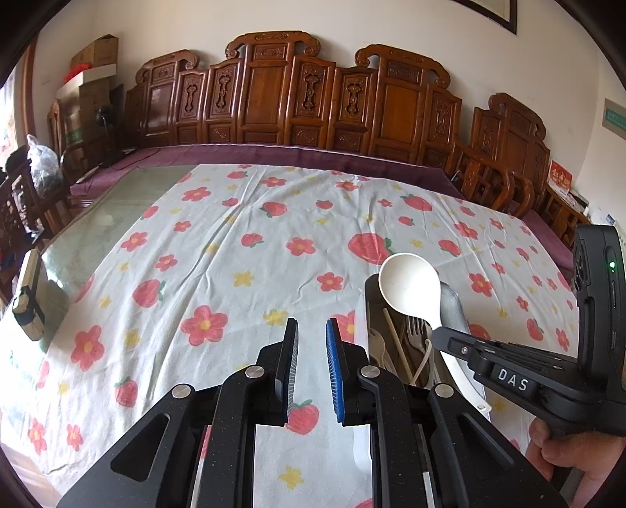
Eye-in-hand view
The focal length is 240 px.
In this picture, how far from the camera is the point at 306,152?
1045 mm
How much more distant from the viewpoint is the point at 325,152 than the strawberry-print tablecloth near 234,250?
705 mm
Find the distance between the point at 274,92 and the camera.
1004 mm
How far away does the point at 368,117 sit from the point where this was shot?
1030 mm
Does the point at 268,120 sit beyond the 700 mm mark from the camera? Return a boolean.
true
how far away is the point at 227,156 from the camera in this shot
966 mm
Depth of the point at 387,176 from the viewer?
927 mm
